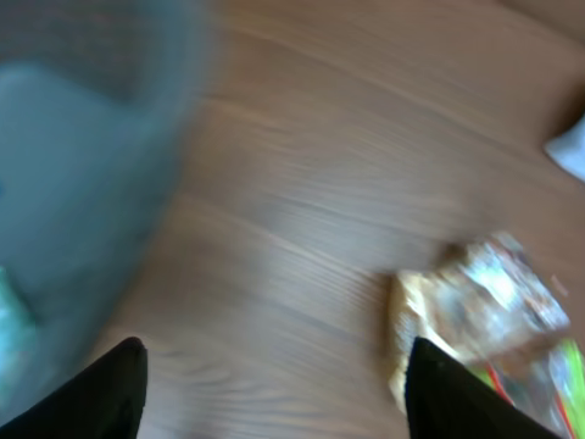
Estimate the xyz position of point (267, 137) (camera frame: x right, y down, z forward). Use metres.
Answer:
(-0.030, -0.096, 0.462)

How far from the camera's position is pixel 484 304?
450 mm

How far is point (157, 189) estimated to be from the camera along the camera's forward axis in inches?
17.27

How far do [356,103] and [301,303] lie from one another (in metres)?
0.245

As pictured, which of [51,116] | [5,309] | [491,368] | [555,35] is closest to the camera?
[5,309]

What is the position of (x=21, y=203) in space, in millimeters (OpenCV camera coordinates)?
(-297, -18, 415)

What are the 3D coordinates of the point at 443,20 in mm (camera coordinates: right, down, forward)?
(186, -247, 497)

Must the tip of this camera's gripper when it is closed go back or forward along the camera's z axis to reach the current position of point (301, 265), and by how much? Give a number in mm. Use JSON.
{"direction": "forward", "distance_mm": 363}

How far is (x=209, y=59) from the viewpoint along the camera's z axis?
0.459 m

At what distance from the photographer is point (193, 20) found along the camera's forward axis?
18.09 inches

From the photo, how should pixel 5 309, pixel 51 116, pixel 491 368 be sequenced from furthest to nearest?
pixel 491 368
pixel 51 116
pixel 5 309

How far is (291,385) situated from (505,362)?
0.257m

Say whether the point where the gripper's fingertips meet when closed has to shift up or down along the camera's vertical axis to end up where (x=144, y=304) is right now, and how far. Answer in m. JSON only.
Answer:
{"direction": "down", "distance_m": 0.061}

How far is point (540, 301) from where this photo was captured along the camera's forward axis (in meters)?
0.464

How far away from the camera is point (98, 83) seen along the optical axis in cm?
44.1

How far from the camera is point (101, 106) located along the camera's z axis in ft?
1.439

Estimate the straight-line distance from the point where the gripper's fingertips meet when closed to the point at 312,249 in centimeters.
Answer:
36.7

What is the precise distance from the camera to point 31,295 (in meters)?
0.405

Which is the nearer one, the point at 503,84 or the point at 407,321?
the point at 407,321

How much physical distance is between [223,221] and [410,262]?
22.4 cm

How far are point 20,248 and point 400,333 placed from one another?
0.427 m

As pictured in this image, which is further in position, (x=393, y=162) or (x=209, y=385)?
(x=393, y=162)

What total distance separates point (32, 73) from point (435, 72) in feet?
1.557

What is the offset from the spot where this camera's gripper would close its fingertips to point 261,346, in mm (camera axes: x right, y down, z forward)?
(-30, 111, 352)

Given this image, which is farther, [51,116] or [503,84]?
[503,84]

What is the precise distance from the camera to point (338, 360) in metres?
0.457

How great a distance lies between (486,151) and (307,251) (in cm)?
25.3
